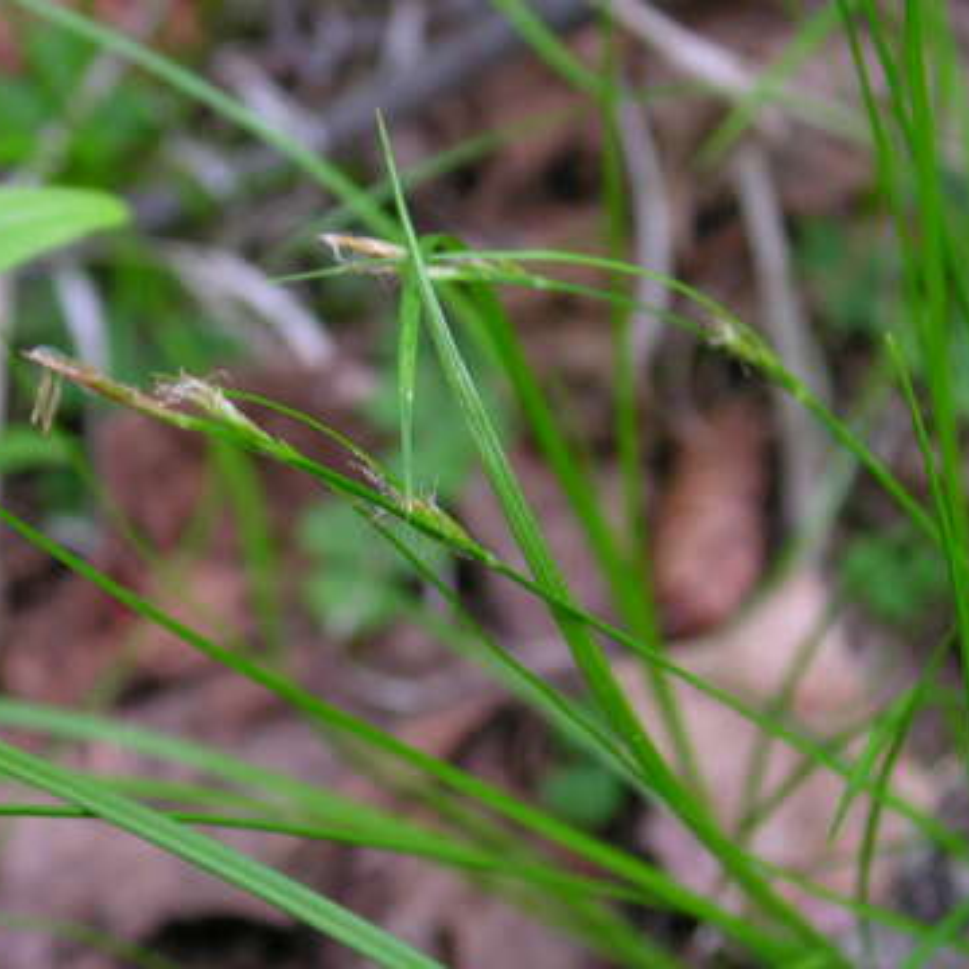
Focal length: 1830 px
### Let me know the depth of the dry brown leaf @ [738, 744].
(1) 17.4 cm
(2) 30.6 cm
(1)

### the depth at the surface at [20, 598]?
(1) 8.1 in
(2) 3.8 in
(1)

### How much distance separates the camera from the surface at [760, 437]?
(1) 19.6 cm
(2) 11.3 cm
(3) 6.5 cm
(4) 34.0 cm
(1)

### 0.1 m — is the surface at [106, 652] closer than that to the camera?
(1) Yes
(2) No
(2)

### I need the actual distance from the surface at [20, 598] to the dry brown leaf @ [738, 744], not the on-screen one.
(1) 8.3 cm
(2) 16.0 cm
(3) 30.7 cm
(1)

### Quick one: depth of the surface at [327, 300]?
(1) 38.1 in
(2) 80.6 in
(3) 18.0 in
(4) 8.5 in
(4)

